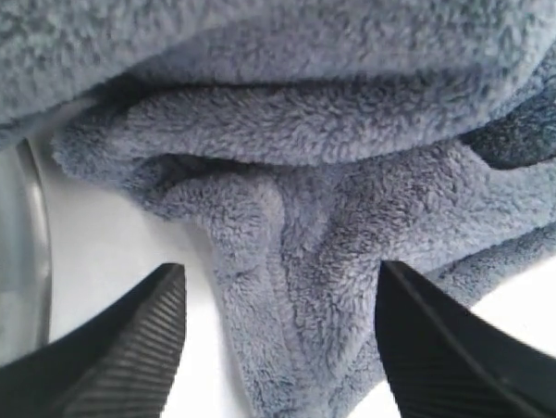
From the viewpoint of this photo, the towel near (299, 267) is 15.2 cm away.
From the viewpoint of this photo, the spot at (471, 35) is 9.2 cm away.
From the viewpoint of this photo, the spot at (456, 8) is 8.9 cm away.
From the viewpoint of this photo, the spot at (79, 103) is 12.6 cm away.
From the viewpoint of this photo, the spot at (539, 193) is 15.0 cm away.
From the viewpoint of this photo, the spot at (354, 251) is 14.5 cm away.
